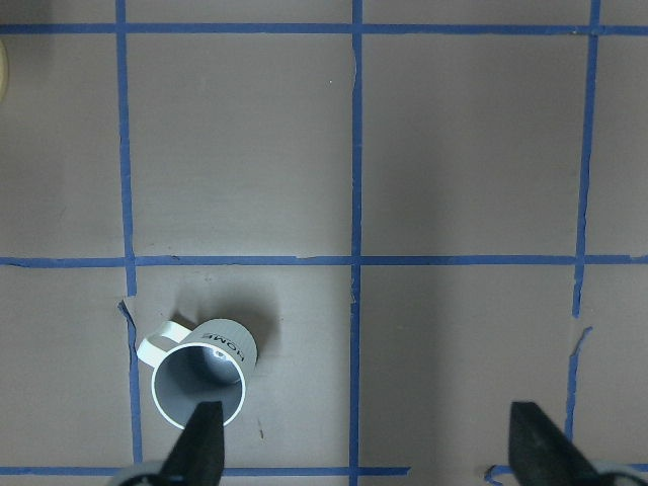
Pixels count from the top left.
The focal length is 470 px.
* **viewer distance to the spot at pixel (157, 439):** 521 mm
* **Euclidean distance the spot at pixel (355, 195) to the spot at pixel (342, 22):** 176 mm
* **the spot at pixel (455, 262) to the spot at pixel (483, 39) straight line:** 231 mm
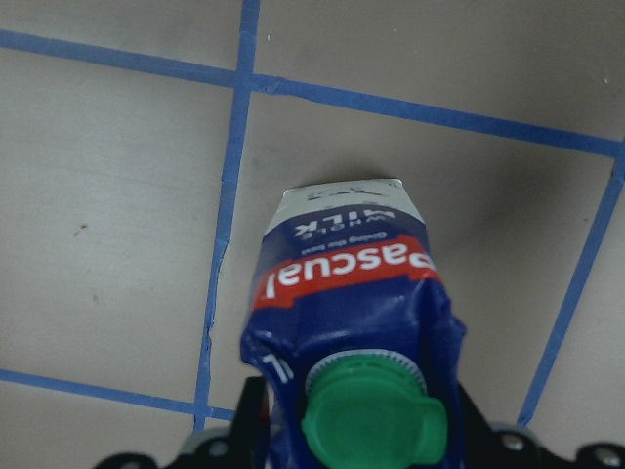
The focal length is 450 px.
* **viewer distance to the spot at pixel (544, 317):** 308 mm
* **Euclidean distance the spot at pixel (331, 442) to the spot at pixel (393, 260):** 49 mm
* **the spot at pixel (413, 199) to the spot at pixel (92, 386) straight line:** 275 mm
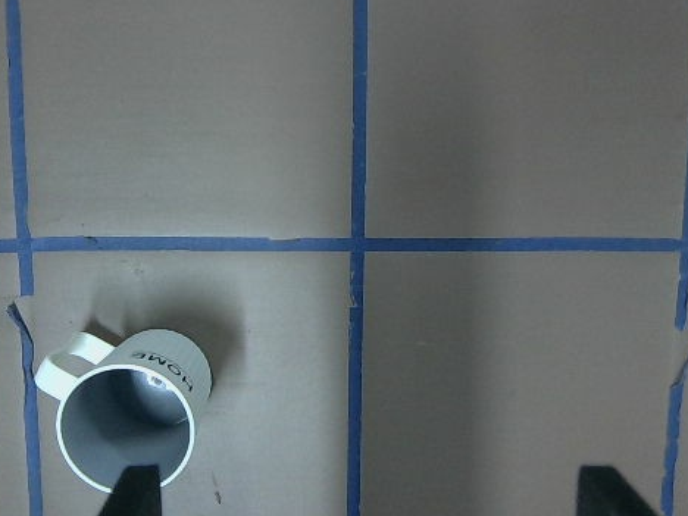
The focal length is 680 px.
* **viewer distance to the spot at pixel (425, 22):** 471 mm
* **Euclidean distance the spot at pixel (300, 360) to the spot at pixel (378, 332):** 61 mm
* **the spot at pixel (425, 22) to the spot at pixel (488, 88) straight line:** 64 mm
